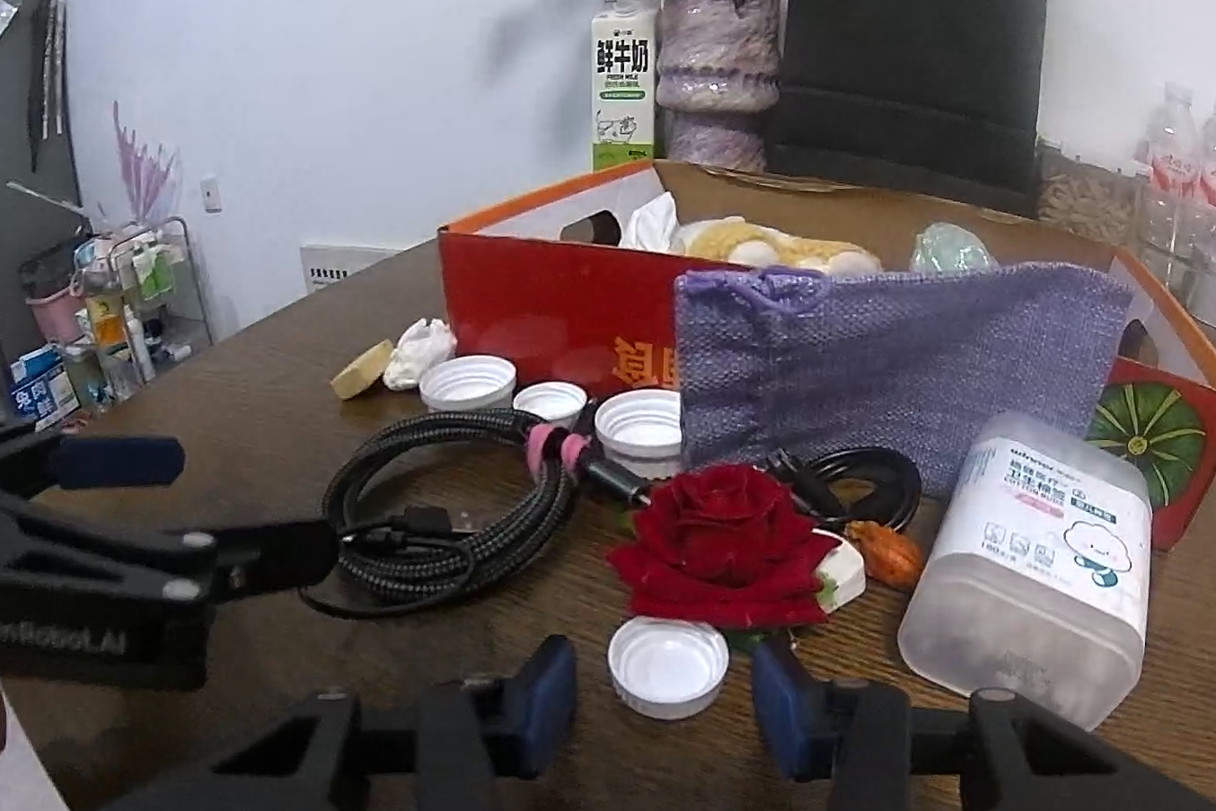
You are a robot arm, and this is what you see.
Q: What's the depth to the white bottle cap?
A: Roughly 16.0 centimetres
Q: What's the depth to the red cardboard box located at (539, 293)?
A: Roughly 25.9 centimetres
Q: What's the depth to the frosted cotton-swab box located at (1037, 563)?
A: Roughly 14.3 centimetres
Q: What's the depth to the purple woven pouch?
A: Roughly 19.8 centimetres
